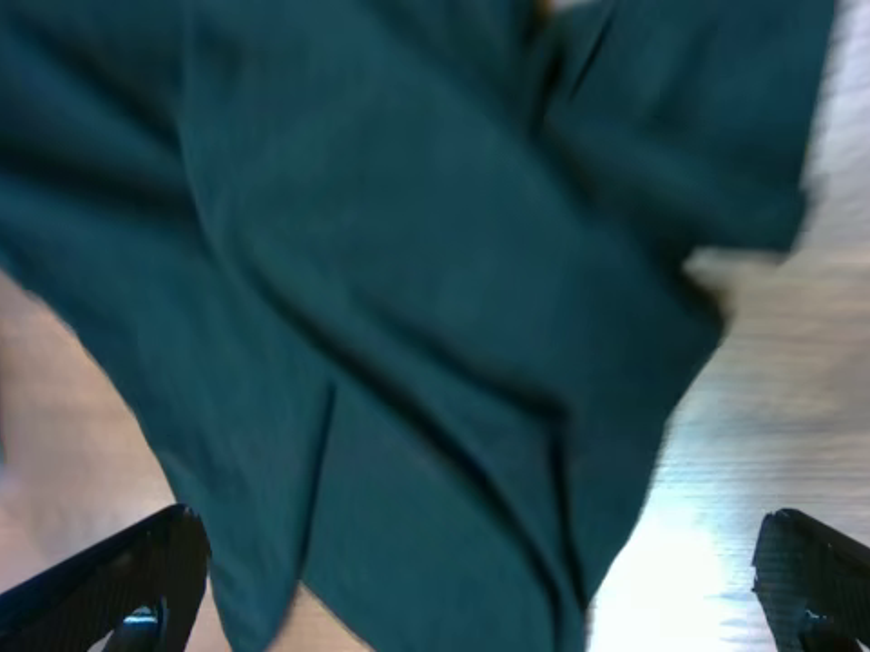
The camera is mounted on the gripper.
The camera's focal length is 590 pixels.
The axial distance from the jaws to the dark cloth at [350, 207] is 9 in.
To line the gripper up with the dark cloth, it should move 3 in left and 0 in up.
